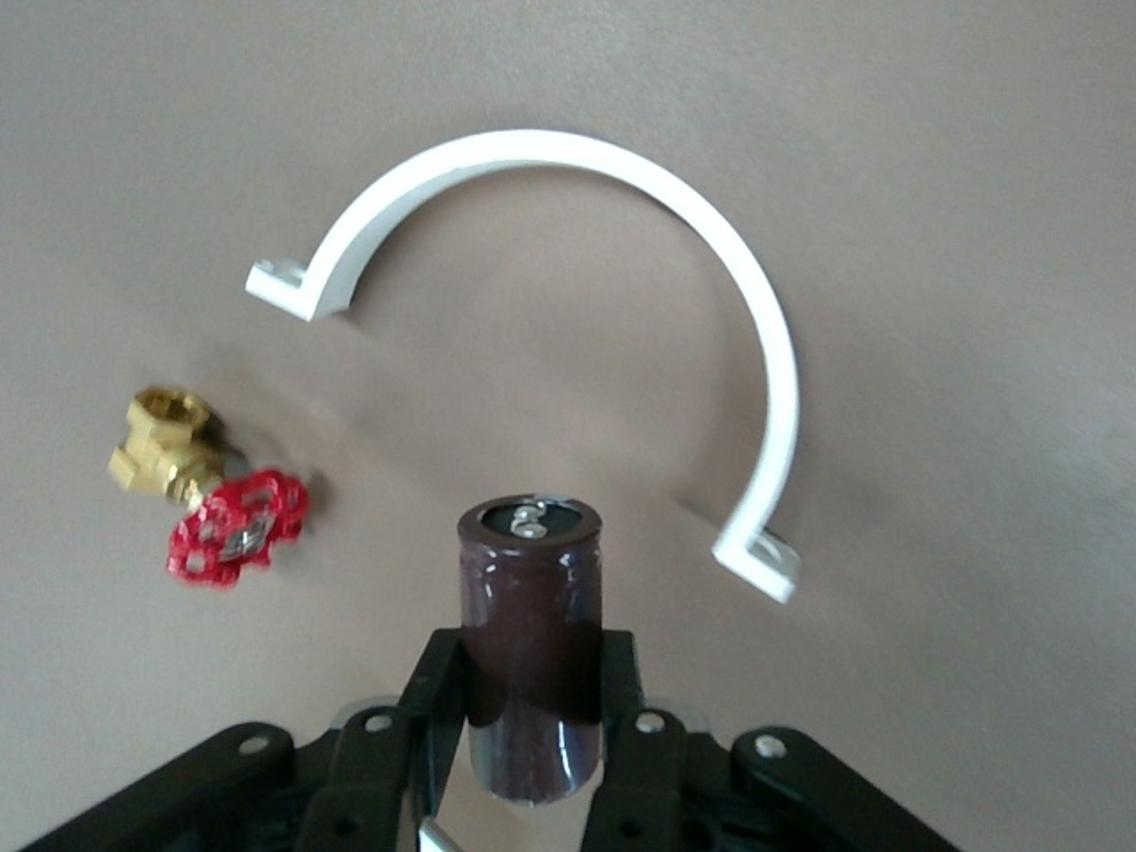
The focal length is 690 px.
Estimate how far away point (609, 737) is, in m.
0.122
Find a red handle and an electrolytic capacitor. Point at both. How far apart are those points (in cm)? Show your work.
Red handle: pixel (212, 499), depth: about 22.6 cm
Electrolytic capacitor: pixel (533, 613), depth: about 14.0 cm
Difference in the image plane: about 11.2 cm
Depth difference = 22.6 - 14.0 = 8.6 cm
Distance = sqrt(difference in the image plane^2 + depth difference^2) = sqrt(11.2^2 + 8.6^2) = 14.1 cm
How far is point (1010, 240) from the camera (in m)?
0.190
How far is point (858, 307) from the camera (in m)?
0.204
